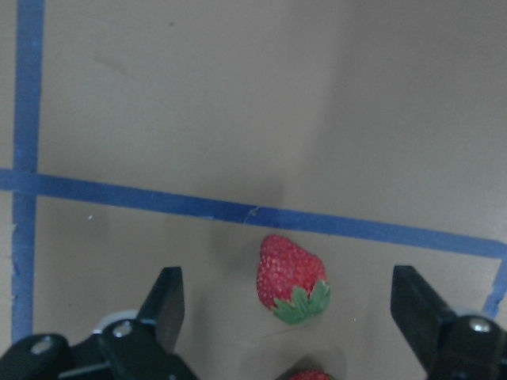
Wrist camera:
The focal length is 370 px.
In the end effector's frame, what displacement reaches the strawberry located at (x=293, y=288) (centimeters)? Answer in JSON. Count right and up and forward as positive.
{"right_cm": 0.3, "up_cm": -0.4, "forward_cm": -0.2}
